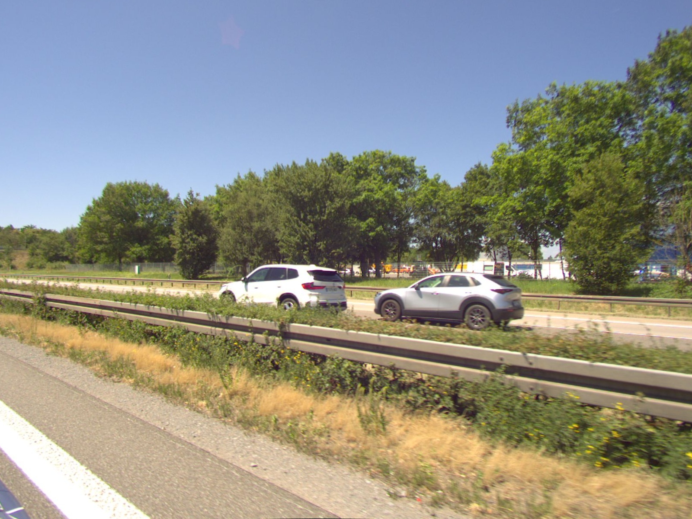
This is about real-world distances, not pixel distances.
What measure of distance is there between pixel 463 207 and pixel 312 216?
18.7 meters

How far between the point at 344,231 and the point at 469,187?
18.4 metres

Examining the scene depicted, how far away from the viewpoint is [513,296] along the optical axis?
10.9 metres

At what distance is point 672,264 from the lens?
22.1 meters

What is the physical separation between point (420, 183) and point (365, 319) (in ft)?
124

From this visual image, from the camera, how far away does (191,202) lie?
44560 millimetres

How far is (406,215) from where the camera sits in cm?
5483

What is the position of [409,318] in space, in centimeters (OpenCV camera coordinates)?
(136, 124, 937)

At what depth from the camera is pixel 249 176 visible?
5932 cm

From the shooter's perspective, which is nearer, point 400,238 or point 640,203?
point 640,203

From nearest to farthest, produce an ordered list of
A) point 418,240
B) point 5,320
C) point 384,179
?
1. point 5,320
2. point 384,179
3. point 418,240

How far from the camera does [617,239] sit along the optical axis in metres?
22.2

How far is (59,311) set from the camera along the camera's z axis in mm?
10308

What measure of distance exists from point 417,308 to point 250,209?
31717 millimetres

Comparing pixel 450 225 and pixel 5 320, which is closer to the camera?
pixel 5 320

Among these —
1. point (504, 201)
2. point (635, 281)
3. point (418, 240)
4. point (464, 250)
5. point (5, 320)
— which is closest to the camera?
point (5, 320)

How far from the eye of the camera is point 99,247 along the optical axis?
245 ft

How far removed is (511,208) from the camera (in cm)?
3439

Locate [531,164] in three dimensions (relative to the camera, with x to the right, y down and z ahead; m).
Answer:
(13.79, -6.86, 32.93)

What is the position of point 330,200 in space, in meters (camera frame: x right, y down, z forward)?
(-1.22, -4.51, 34.14)

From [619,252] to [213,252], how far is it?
3742cm

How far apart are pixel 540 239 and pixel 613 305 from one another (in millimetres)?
40591
